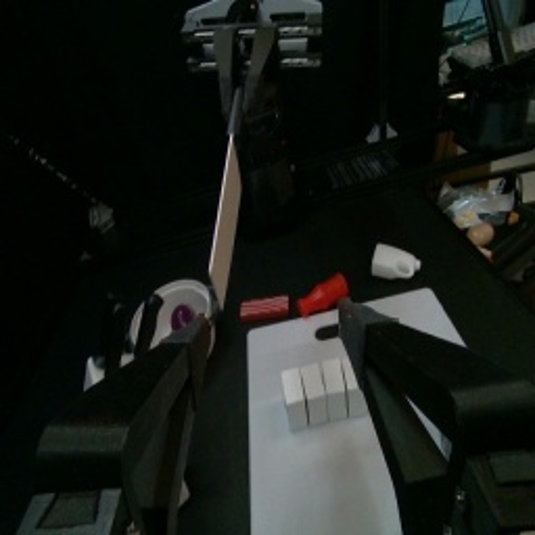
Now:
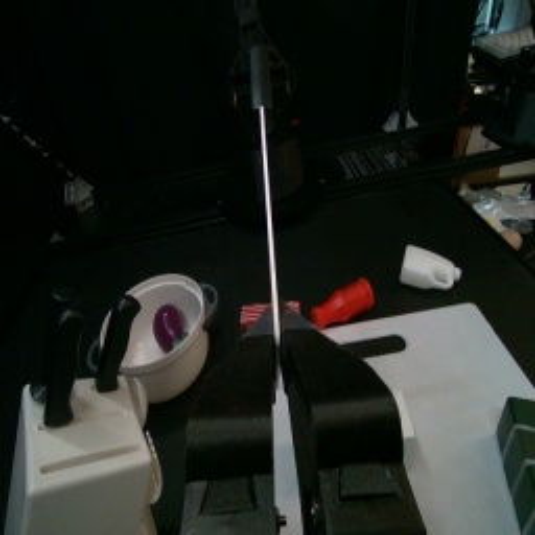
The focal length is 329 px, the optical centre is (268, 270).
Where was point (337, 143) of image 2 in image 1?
[325, 156]
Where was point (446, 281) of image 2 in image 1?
[408, 271]
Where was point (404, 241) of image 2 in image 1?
[376, 240]
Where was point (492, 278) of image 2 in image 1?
[447, 267]
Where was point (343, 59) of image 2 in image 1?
[327, 83]
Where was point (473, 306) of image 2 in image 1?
[429, 290]
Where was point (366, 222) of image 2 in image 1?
[347, 226]
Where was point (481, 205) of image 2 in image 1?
[460, 202]
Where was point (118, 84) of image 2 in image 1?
[132, 121]
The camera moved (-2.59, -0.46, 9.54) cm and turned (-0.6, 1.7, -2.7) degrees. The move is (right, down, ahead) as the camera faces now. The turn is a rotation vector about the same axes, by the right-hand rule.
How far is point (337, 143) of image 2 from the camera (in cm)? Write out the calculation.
Same point in image 1: (325, 156)
Lens distortion: small, but non-square pixels can throw off triangulation
Depth by eye ≈ 74.3 cm
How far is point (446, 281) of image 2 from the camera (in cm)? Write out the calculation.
Same point in image 1: (408, 271)
Lens distortion: small
With the camera's turn undone = (408, 271) rotated by (0.6, -1.7, 2.7) degrees = (396, 274)
Parallax in x = 396 - 446 = -50 px
Pixels from centre = 396 - 268 = 128 px
Depth = (focal length · move right - pixels from centre · move ahead) / parallax = (329 · (-2.59) - 128 · 9.54) / (-50) = (-852.11 - 1221.12) / (-50) = -2073.23 / (-50) = 41.5 cm
